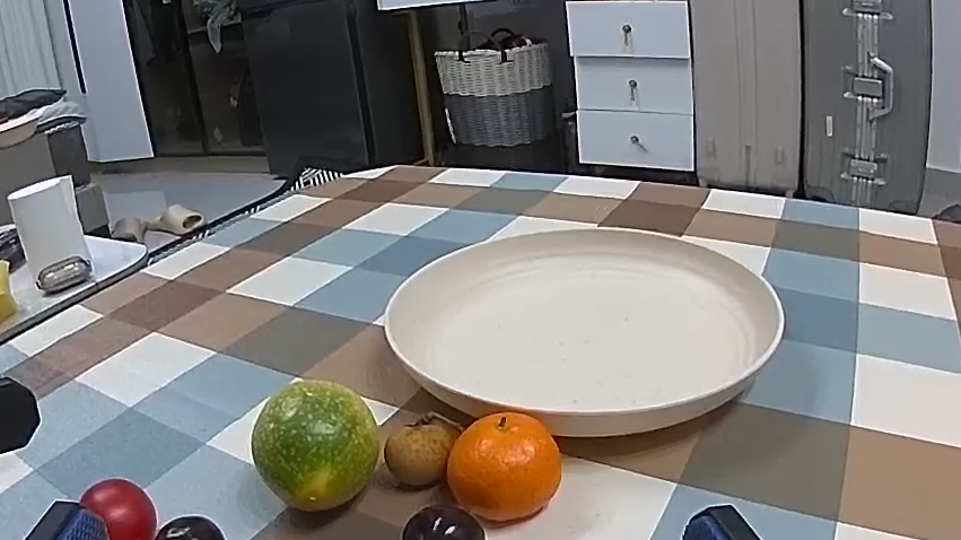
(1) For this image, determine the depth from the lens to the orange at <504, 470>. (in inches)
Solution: 9.1
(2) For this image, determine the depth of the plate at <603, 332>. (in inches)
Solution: 13.7
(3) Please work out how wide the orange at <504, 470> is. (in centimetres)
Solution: 4.0
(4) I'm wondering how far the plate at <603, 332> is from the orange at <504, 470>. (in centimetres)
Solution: 14.4
